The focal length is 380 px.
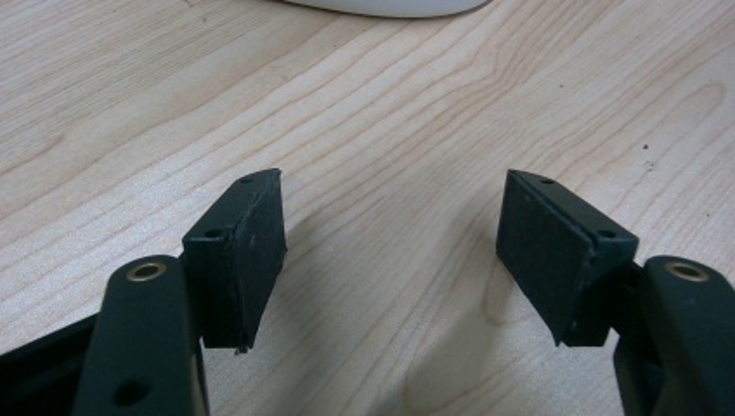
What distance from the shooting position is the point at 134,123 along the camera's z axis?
0.415ft

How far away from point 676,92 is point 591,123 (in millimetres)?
37

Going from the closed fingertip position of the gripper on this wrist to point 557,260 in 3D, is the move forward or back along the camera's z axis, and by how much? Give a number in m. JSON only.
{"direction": "back", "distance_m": 0.043}

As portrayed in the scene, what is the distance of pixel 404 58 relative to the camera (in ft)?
0.460

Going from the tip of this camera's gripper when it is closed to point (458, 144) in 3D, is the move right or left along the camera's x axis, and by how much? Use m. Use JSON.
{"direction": "right", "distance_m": 0.020}

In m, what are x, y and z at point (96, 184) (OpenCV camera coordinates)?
(-0.085, -0.007, 0.117)

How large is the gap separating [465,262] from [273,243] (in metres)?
0.053

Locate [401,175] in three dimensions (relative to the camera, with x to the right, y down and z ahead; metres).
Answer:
(0.011, -0.010, 0.118)

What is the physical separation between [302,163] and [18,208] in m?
0.086

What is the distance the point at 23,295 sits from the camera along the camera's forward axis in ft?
0.334

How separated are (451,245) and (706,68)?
0.406ft

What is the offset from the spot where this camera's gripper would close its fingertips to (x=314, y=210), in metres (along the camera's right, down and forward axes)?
(-0.026, -0.001, 0.002)

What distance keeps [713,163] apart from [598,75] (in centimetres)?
4.7

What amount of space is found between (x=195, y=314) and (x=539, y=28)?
0.157m

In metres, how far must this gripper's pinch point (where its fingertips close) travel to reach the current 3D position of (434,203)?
0.011

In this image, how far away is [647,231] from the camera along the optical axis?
0.110 meters

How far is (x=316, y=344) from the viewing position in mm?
97

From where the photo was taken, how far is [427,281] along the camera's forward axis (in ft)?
0.340

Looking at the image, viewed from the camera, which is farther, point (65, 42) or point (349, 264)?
point (65, 42)

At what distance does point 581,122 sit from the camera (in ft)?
0.420

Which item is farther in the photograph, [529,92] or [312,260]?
[529,92]

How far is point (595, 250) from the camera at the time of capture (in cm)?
6.0

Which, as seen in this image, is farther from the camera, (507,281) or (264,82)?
(264,82)

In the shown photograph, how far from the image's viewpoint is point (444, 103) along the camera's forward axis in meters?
0.131

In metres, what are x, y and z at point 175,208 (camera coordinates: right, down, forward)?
(-0.058, 0.000, 0.113)
